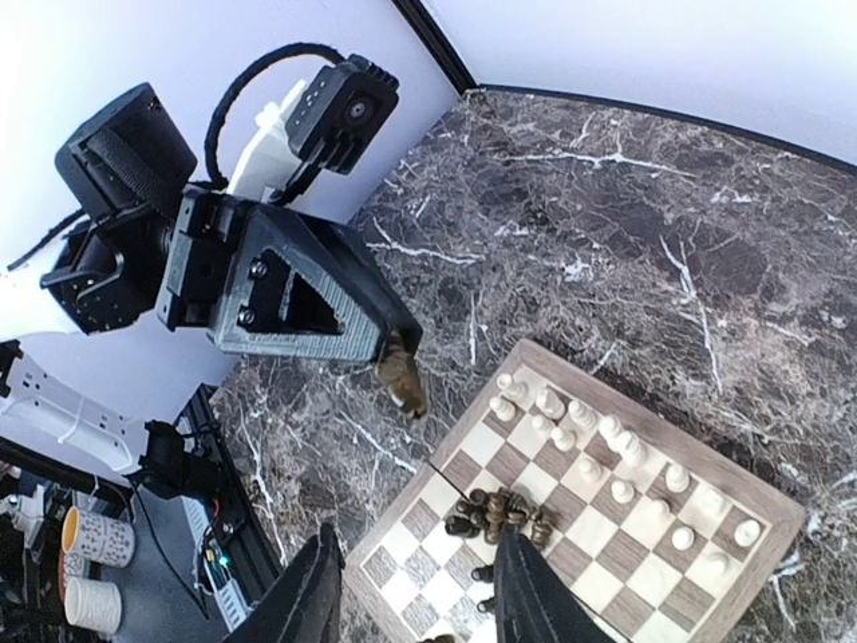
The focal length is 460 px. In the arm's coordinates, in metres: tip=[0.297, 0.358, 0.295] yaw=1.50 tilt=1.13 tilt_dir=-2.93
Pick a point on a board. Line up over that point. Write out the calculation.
Board: pixel (650, 592)
Spot straight below the gripper: (607, 571)
Gap right in the image: about 0.029 m
Gap up in the image: about -0.022 m
Image right, in the arm's axes = (cos(yaw), sin(yaw)) = (cos(1.50), sin(1.50)) = (0.071, 0.997)
Image up, in the arm's axes = (-sin(yaw), cos(yaw)) = (-0.997, 0.071)
Move = gap right * image right + gap up * image up = 0.029 * (0.071, 0.997) + (-0.022) * (-0.997, 0.071) = (0.024, 0.027) m
Goal = tip + move = (0.297, 0.358) + (0.024, 0.027) = (0.321, 0.385) m
Length of the move = sqrt(0.024^2 + 0.027^2) = 0.036 m
Lined up already (within 0.02 m)? 0.036 >= 0.02, so no
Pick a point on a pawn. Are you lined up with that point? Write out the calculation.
Pawn: pixel (504, 409)
Spot straight below the gripper: (607, 571)
Gap right in the image: about -0.064 m
Gap up in the image: about 0.143 m
Image right, in the arm's axes = (cos(yaw), sin(yaw)) = (cos(1.50), sin(1.50)) = (0.071, 0.997)
Image up, in the arm's axes = (-sin(yaw), cos(yaw)) = (-0.997, 0.071)
Move = gap right * image right + gap up * image up = -0.064 * (0.071, 0.997) + 0.143 * (-0.997, 0.071) = (-0.147, -0.054) m
Goal = tip + move = (0.297, 0.358) + (-0.147, -0.054) = (0.150, 0.304) m
Length of the move = sqrt((-0.147)^2 + (-0.054)^2) = 0.157 m
Lined up (within 0.02 m)? 0.157 >= 0.02, so no
